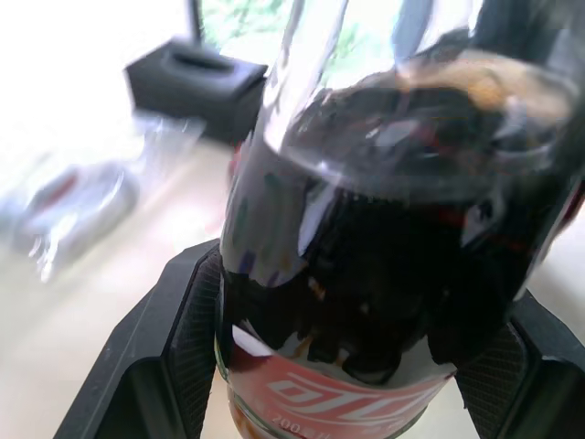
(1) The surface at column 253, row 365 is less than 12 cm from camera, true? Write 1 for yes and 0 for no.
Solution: 1
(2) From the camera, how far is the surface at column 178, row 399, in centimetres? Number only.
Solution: 6.1
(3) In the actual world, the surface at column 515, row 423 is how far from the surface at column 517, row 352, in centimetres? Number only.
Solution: 1.3
